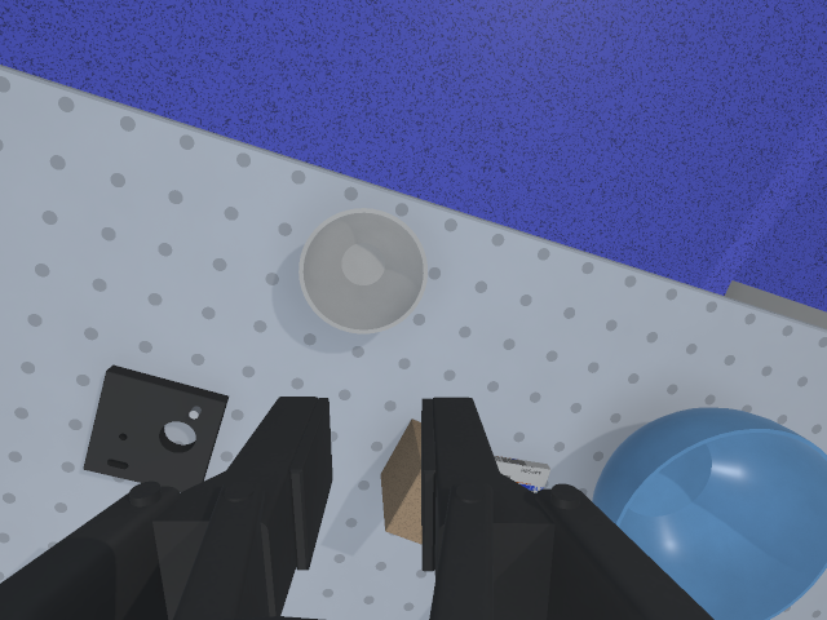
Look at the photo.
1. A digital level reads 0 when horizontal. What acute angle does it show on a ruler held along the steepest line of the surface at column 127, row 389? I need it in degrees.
0°
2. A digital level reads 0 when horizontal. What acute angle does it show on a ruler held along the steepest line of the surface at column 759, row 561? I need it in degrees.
73°
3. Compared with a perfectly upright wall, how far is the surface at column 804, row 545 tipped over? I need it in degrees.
5°
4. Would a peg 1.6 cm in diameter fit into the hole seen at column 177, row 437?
yep
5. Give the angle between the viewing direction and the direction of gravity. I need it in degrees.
18°
